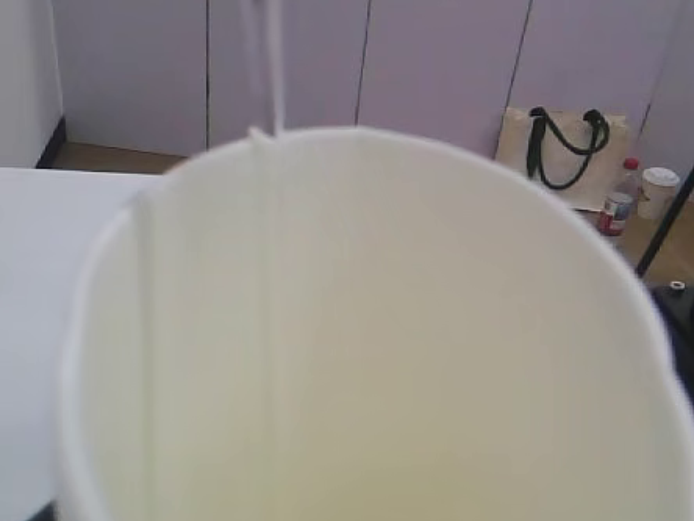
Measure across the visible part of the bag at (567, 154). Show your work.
True size ≈ 37.2 cm
Edge pixels: (500, 139), (622, 167)
Size in the image = sqrt((622 - 500)^2 + (167 - 139)^2) = 125 px
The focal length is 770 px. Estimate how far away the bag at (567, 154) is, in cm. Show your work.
Distance from the camera = focal length * true size / size in the image = 770 * 37.2 / 125 = 229.2 cm
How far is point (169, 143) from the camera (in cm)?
208.7
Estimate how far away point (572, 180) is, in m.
2.21
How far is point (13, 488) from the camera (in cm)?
27.5
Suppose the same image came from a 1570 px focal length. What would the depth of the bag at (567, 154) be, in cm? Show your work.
Distance from the camera = focal length * true size / size in the image = 1570 * 37.2 / 125 = 467.2 cm
